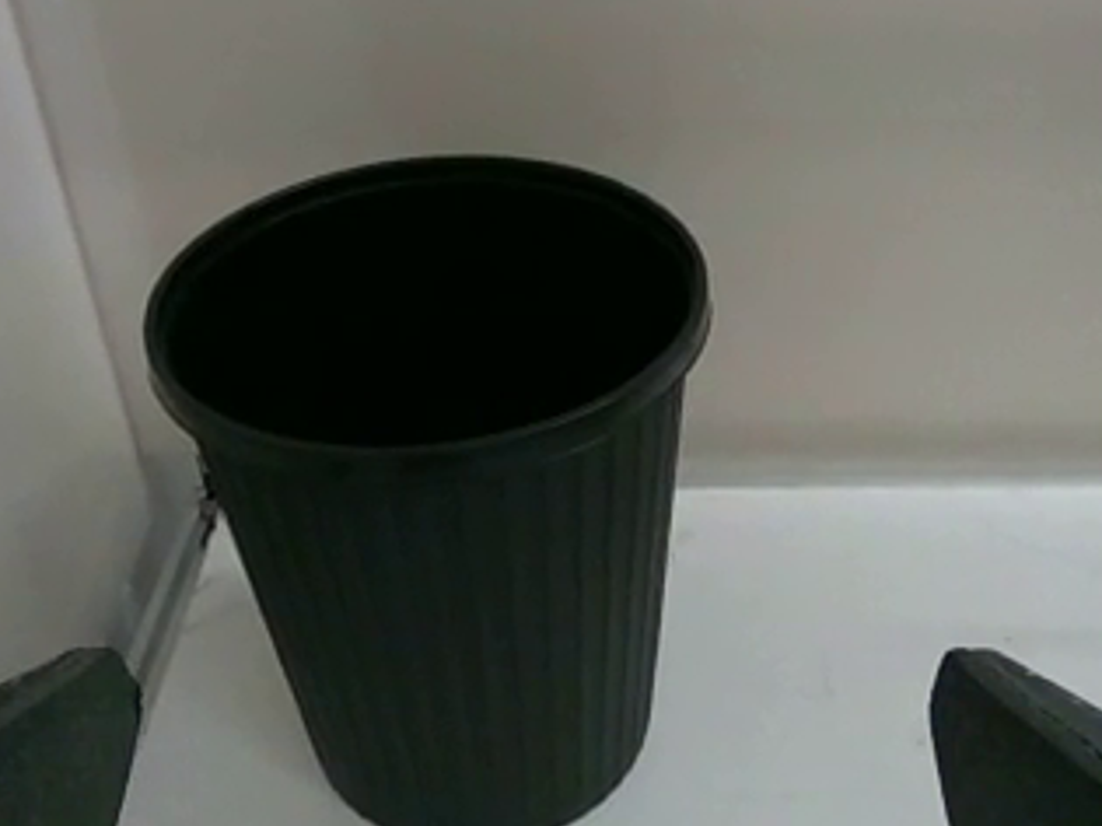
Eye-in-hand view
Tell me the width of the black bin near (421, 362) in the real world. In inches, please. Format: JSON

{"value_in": 7.9}

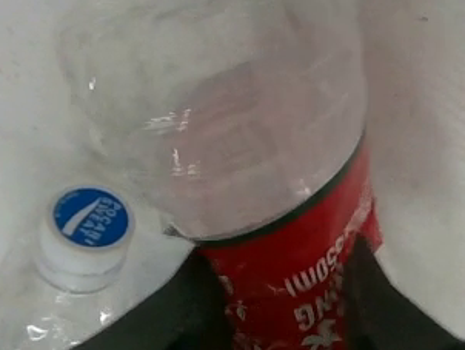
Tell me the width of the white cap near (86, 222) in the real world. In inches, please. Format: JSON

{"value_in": 1.2}

